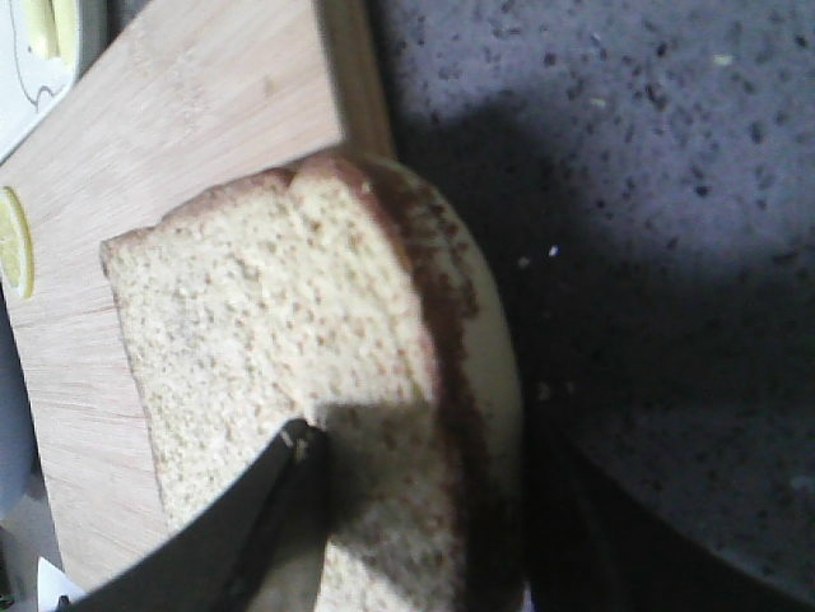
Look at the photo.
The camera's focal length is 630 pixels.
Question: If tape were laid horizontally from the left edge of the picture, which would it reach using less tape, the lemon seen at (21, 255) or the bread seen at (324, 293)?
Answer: the lemon

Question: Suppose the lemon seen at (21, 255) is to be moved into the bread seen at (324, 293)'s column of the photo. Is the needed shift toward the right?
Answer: yes

